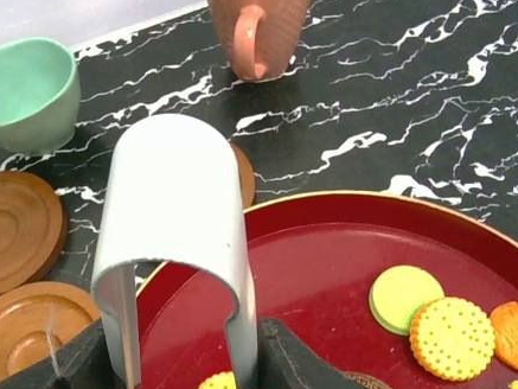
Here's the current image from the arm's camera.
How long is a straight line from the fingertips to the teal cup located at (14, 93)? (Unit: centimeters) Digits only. 34.0
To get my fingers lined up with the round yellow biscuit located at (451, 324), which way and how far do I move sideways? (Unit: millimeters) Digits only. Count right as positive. 147
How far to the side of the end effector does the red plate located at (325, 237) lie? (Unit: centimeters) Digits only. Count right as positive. 8.6
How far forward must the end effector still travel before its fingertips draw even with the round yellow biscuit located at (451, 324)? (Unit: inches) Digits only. 3.2
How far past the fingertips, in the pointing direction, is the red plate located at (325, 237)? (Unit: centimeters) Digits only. 15.7
